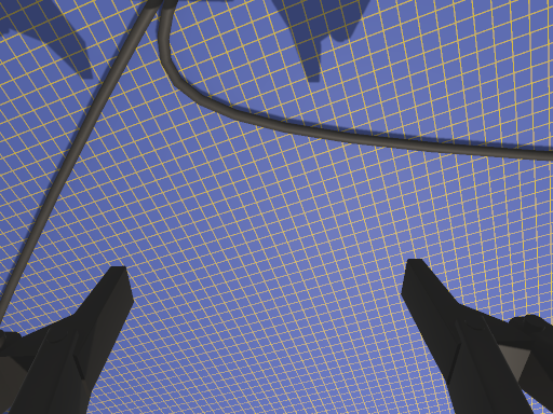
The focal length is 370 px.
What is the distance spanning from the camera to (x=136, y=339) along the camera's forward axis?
268 mm

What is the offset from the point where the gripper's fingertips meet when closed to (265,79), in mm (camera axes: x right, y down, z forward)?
(-3, -88, 59)

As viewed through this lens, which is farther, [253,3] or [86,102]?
[86,102]

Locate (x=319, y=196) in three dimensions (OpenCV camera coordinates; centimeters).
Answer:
(2.5, -0.6, 21.3)

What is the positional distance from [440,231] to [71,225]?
0.730 ft

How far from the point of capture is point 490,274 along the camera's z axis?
24.0cm

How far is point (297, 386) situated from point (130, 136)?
22.4 cm

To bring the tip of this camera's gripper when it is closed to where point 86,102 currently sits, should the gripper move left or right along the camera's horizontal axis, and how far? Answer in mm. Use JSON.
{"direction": "left", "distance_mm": 94}

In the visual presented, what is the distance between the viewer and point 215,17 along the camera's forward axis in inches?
6.70

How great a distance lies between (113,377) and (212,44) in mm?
257

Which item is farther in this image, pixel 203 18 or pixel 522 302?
pixel 522 302

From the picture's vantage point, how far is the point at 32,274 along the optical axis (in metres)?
0.240

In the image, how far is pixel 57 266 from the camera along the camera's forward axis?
0.237m

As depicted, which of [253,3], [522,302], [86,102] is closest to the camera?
[253,3]

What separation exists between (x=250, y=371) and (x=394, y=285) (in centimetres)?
13.0

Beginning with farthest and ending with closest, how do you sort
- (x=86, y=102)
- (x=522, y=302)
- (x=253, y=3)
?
(x=522, y=302), (x=86, y=102), (x=253, y=3)

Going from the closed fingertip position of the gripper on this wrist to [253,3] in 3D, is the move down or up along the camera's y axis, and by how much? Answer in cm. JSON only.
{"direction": "up", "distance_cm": 11.7}

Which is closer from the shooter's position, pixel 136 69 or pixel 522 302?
pixel 136 69

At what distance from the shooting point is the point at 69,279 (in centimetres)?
24.2

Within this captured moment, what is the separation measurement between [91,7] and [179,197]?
0.332ft

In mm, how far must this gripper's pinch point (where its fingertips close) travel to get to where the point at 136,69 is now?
127

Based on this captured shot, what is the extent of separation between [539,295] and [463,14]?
19.1 cm

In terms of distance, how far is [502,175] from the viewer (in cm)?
20.7

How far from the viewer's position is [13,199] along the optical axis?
21.4cm

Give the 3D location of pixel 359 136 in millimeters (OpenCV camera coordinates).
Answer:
(43, -37, 192)

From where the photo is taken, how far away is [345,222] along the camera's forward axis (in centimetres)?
22.1

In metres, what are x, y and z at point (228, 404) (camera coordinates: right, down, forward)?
(-0.039, 0.162, 0.303)
